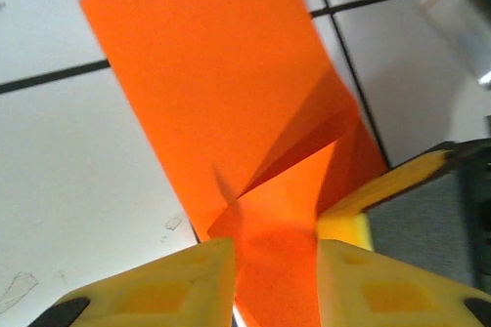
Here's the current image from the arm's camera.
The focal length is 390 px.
### For the orange paper located at (245, 110), the stationary target, which direction must the small scuff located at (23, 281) be moved horizontally in the image?
right

### Looking at the picture, is the orange paper located at (245, 110) down or up from the small scuff? Just say which.
up

